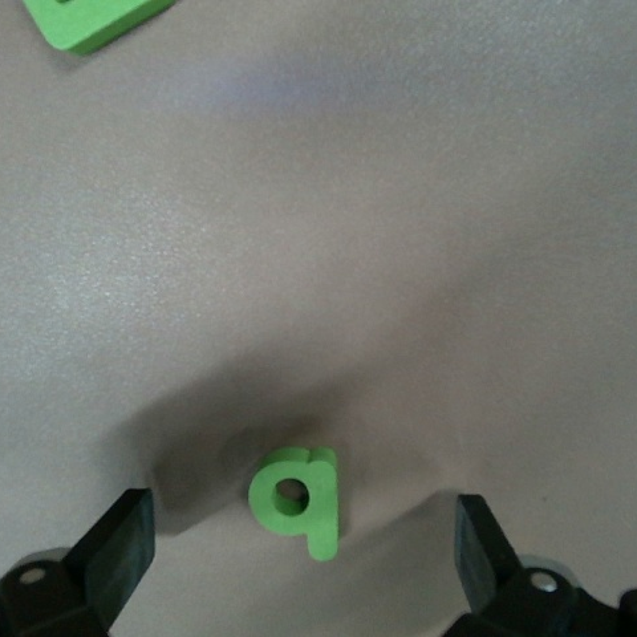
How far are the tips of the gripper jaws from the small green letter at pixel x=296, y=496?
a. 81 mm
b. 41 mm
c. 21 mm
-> c.
